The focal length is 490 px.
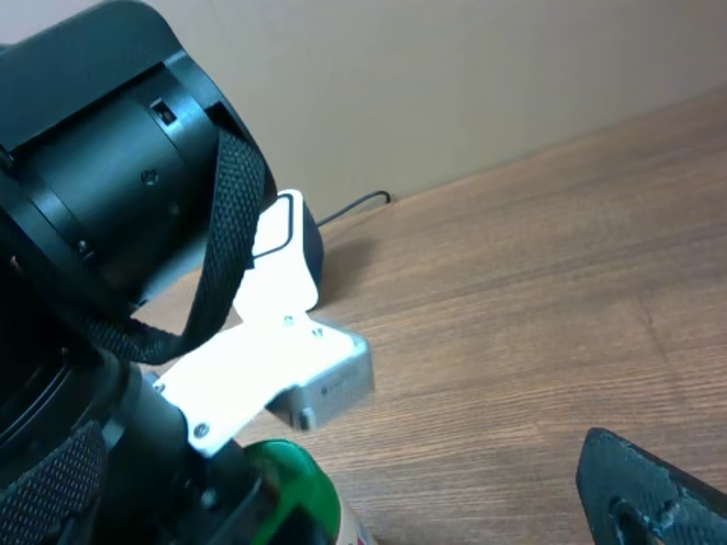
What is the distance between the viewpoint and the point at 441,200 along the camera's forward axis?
0.571 meters

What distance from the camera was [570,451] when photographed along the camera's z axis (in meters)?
0.261

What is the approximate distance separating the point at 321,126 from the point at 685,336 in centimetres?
43.2

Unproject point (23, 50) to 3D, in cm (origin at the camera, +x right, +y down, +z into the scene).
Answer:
(-8.0, -5.2, 11.1)

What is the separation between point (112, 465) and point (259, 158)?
3.77 inches

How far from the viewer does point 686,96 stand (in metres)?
0.530

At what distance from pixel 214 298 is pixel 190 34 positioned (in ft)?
1.707

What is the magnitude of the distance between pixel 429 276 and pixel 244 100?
12.37 inches

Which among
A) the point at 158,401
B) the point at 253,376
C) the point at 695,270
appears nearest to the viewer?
the point at 158,401

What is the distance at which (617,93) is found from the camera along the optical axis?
53.5 cm

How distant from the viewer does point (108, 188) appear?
115 mm

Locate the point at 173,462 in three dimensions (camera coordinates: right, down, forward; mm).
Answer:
(-61, 61, 154)

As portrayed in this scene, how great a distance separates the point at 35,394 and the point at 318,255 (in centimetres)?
39.1

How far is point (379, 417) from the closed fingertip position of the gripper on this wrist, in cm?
24.7

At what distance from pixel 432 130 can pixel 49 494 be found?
0.555m

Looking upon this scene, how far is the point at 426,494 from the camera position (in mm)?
273

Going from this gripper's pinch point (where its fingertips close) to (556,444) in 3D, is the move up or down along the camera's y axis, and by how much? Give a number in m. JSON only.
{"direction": "down", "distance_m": 0.058}

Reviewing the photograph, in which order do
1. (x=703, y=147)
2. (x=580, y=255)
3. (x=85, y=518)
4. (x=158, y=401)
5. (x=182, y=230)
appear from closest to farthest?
(x=85, y=518) → (x=182, y=230) → (x=158, y=401) → (x=580, y=255) → (x=703, y=147)

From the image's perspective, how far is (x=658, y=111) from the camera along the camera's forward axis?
20.94 inches

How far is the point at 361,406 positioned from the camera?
348 millimetres

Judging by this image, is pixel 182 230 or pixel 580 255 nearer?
pixel 182 230

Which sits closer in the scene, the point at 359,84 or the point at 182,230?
the point at 182,230

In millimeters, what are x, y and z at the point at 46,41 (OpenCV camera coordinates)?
(-76, -55, 113)

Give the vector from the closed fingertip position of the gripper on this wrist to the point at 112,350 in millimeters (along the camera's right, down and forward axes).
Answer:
(-65, -13, 39)

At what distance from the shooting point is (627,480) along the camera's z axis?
0.081 metres

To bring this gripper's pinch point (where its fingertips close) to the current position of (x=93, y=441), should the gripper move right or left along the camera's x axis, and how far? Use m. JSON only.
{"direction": "left", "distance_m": 0.046}

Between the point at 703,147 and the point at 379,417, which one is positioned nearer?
the point at 379,417
